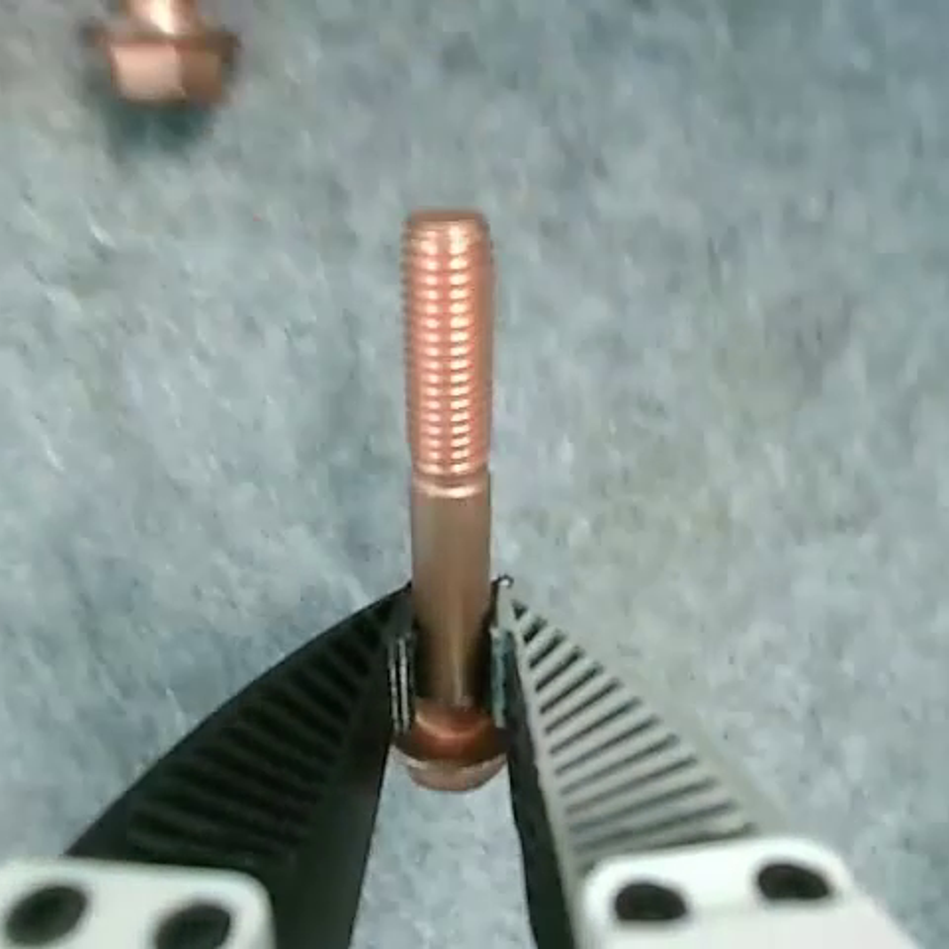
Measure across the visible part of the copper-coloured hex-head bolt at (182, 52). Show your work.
True size ≈ 1.8 cm
Endpoints: (101, 52), (236, 52)
Size in pixels = 236 − 101 = 135 px
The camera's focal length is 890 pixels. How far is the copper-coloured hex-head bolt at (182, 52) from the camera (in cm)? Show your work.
Depth = focal length × true size ÷ size in pixels = 890 × 1.8 ÷ 135 = 11.9 cm
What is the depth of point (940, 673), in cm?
16.2
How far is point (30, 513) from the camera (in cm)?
16.1
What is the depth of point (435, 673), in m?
0.120
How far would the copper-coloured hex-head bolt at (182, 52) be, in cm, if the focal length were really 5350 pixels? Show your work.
Depth = focal length × true size ÷ size in pixels = 5350 × 1.8 ÷ 135 = 71.3 cm
